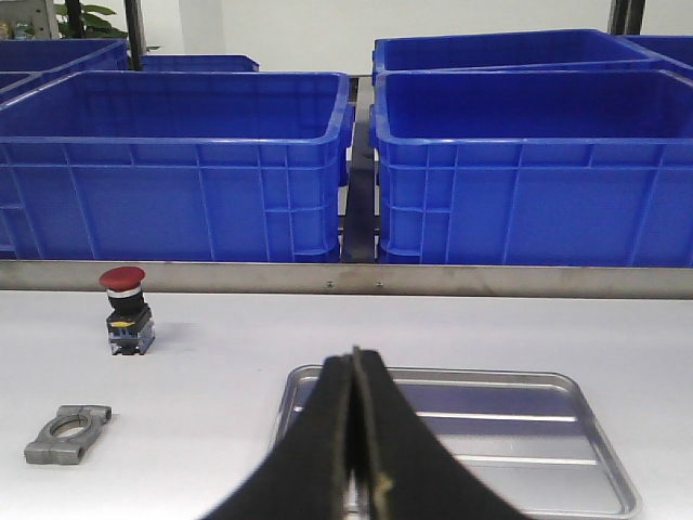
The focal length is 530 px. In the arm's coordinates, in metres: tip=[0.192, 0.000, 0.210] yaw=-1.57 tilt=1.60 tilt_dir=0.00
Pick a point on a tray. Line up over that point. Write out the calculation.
Tray: pixel (525, 432)
Where the gripper would land: below the picture
Offset right in the picture ≈ 0.126 m
Offset up in the picture ≈ 0.229 m
Picture right, in the arm's axes = (cos(yaw), sin(yaw)) = (cos(-1.57), sin(-1.57)) = (0.001, -1.000)
Picture up, in the arm's axes = (-sin(yaw), cos(yaw)) = (1.000, 0.001)
Move = offset right · picture right + offset up · picture up = 0.126 · (0.001, -1.000) + 0.229 · (1.000, 0.001) = (0.229, -0.126) m
Target = tip + move = (0.192, 0.000) + (0.229, -0.126) = (0.421, -0.126) m
Distance to move = √(0.229² + (-0.126)²) = 0.261 m
Already lined up (within 0.02 m)? 0.261 ≥ 0.02, so no
